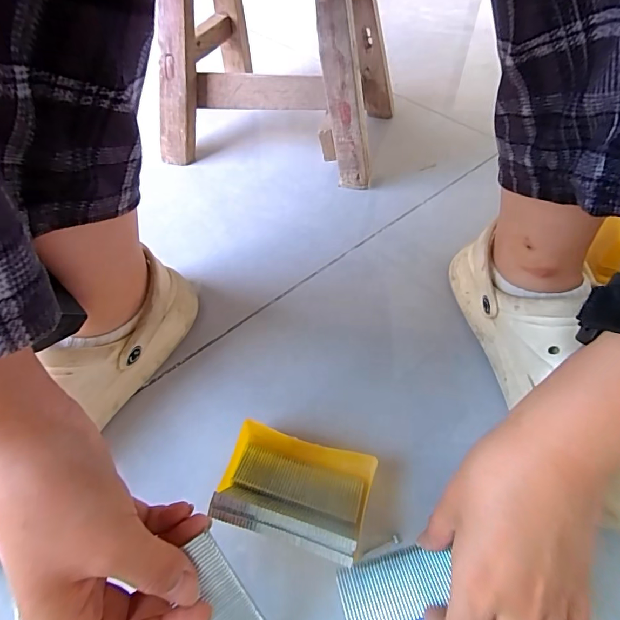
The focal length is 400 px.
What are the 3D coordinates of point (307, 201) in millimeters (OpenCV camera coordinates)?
(-4, -129, 480)

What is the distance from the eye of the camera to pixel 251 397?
31.5 cm

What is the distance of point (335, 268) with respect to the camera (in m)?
0.407

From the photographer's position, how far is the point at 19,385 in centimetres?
16.4

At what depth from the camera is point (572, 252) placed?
0.272 metres

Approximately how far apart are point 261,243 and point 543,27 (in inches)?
11.89

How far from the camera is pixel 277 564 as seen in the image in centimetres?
25.0

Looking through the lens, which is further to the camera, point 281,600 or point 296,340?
point 296,340

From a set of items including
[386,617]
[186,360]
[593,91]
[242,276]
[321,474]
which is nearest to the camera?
[593,91]

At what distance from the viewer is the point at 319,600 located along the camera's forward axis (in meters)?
0.241

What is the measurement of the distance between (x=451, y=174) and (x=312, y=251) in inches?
8.81

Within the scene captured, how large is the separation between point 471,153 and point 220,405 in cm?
44.8

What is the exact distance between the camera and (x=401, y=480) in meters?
0.281

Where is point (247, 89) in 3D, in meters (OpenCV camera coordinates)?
(-0.074, -0.261, 0.478)

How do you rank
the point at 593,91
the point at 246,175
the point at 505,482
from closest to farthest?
the point at 593,91, the point at 505,482, the point at 246,175

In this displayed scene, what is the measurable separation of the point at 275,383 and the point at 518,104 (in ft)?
0.804

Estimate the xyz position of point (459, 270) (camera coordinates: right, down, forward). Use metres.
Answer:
(0.140, -0.037, 0.378)

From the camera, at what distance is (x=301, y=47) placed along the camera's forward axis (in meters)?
0.843

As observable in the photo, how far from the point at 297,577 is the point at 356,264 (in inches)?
10.80

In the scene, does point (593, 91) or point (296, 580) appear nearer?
point (593, 91)

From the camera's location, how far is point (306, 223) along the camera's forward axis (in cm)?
45.2

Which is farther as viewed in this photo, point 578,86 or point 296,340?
point 296,340

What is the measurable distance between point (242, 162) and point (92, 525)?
468 millimetres
